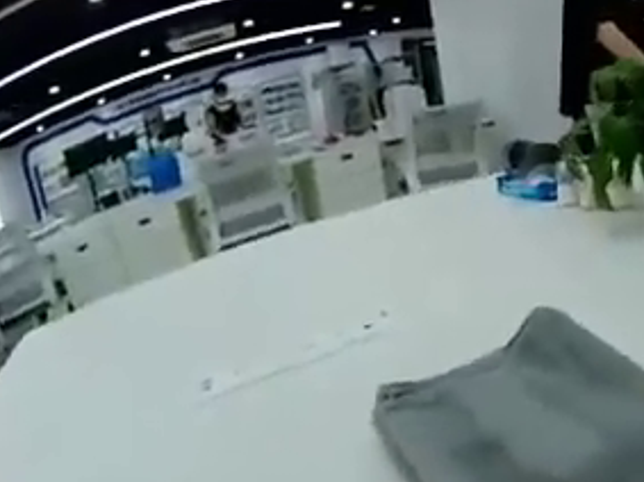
<question>closest to cam between the power strip near (299, 360) and the grey towel near (533, 430)?</question>
<answer>The grey towel</answer>
<question>Report the depth value at pixel (376, 7). Measure in feet.</question>
<answer>~20.7 feet</answer>
<question>Pixel (504, 424) is how far from the camera? Measure in feet.</question>
<answer>~1.0 feet</answer>
<question>Find the real distance, not the image one, between the power strip near (299, 360) and pixel (519, 57). Measure in feet.</question>
<answer>~9.9 feet</answer>
<question>Guess how far pixel (417, 160) is from the lens. Measure in feet.</question>
<answer>~9.7 feet</answer>
<question>Let me know how far beyond pixel (196, 221) pixel (392, 51) sits along the viewing direction. Measure in feet.</question>
<answer>~9.7 feet</answer>
<question>depth check: pixel (519, 57) beyond pixel (331, 323)?</question>
<answer>Yes</answer>
